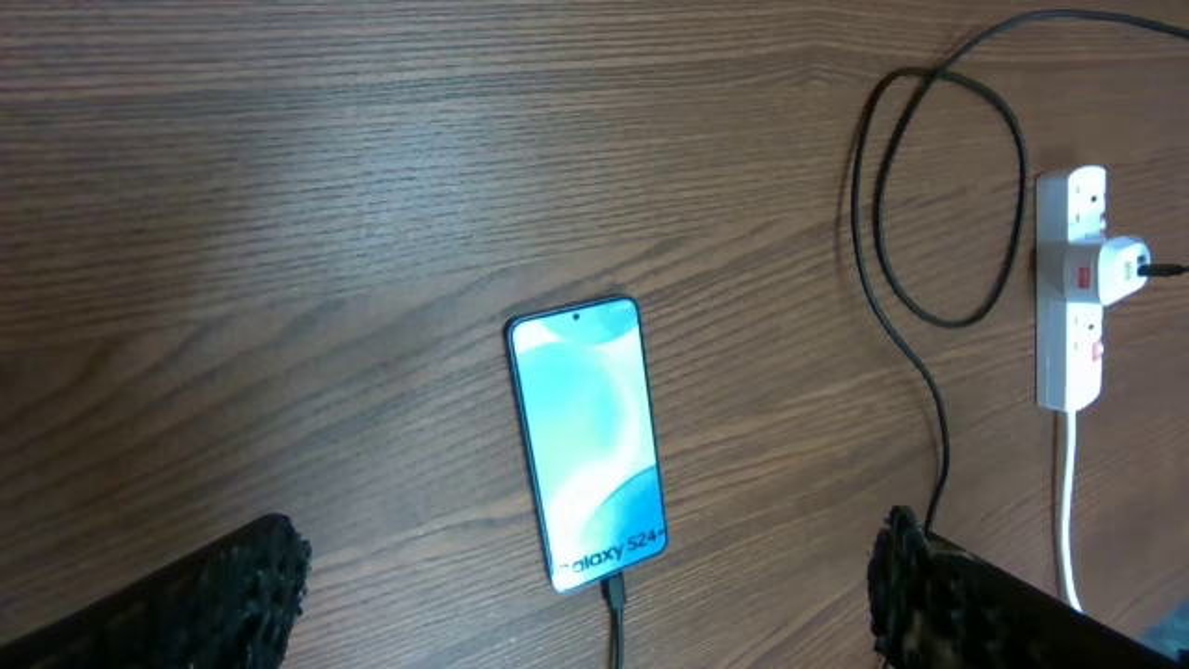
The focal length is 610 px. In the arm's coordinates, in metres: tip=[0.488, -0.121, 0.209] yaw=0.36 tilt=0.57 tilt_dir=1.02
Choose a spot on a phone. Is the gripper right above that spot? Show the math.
Phone: at (576, 344)
Going straight down, the gripper lands at: (389, 356)
Offset right in the picture: about 0.094 m
Offset up in the picture: about 0.002 m
Picture right, in the arm's axes = (cos(yaw), sin(yaw)) = (cos(0.36), sin(0.36)) = (0.936, 0.352)
Picture up, in the arm's axes = (-sin(yaw), cos(yaw)) = (-0.352, 0.936)
Move = offset right * picture right + offset up * picture up = 0.094 * (0.936, 0.352) + 0.002 * (-0.352, 0.936) = (0.087, 0.035) m
Target = tip + move = (0.488, -0.121) + (0.087, 0.035) = (0.575, -0.086) m
Distance to move = sqrt(0.087^2 + 0.035^2) = 0.094 m
Lined up (within 0.02 m)? 0.094 >= 0.02, so no
